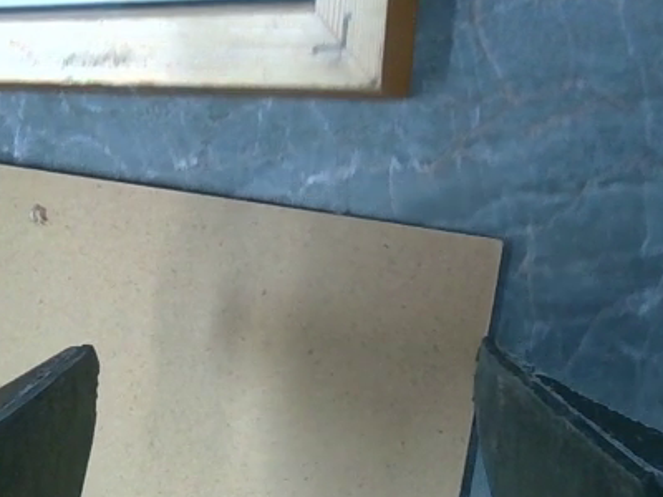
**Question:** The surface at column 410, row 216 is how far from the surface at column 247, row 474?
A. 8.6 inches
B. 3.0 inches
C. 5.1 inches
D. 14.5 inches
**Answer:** B

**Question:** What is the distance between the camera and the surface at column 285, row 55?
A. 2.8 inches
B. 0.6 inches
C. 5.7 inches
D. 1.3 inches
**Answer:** C

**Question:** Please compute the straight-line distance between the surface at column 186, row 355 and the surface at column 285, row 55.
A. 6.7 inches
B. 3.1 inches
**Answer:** B

